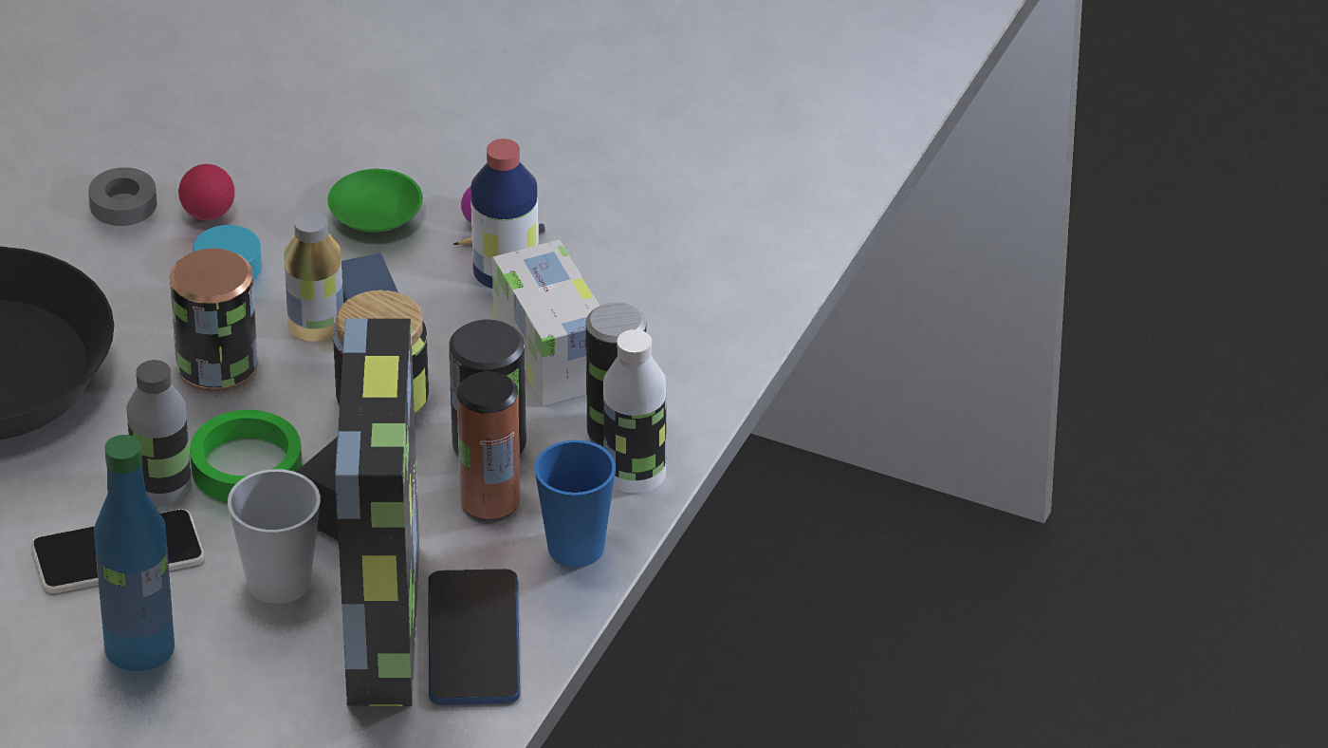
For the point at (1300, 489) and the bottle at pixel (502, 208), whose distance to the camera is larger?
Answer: the point at (1300, 489)
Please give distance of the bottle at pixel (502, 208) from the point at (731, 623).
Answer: 0.99 m
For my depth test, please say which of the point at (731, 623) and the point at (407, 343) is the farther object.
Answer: the point at (731, 623)
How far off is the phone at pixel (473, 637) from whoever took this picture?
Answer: 4.90 m
